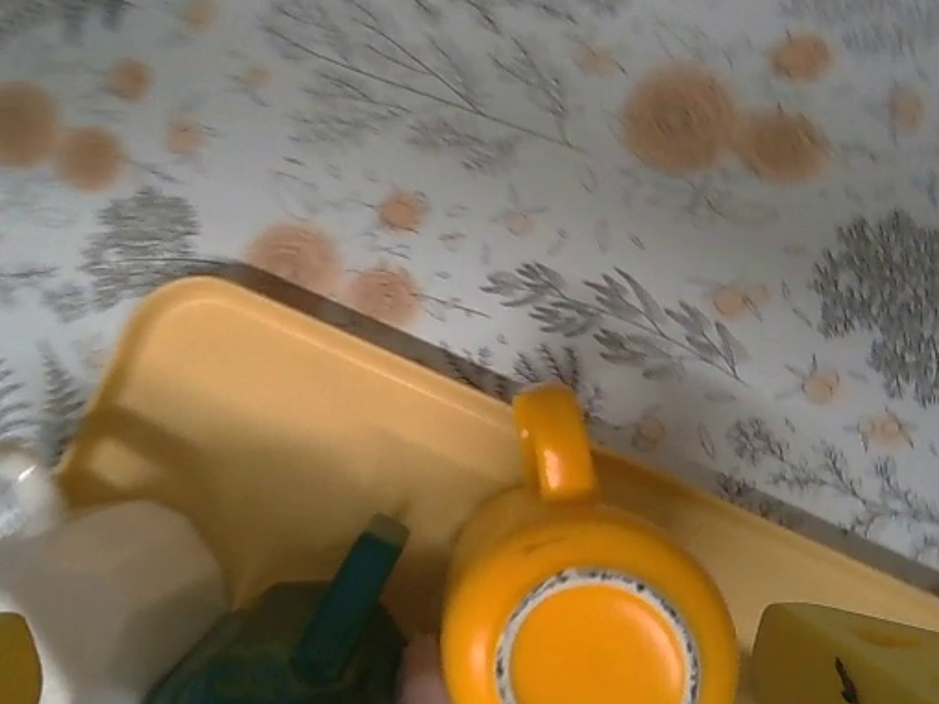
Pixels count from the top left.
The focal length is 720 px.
Moving the yellow tray near (270, 422) the greatest distance sideways to touch a side border, which border, right or left, would it touch?
Answer: right
To grab the orange mug near (594, 662) from the side while staying clear of the white mug near (67, 619), approach from its right or left side, camera's view?
Answer: right
Which side of the frame, right or left, would you cut away to lose the orange mug near (594, 662) while keeping the white mug near (67, 619)?
Answer: right
Would the yellow tray near (270, 422) appear on the right or left if this photo were shown mirrored?
Answer: right
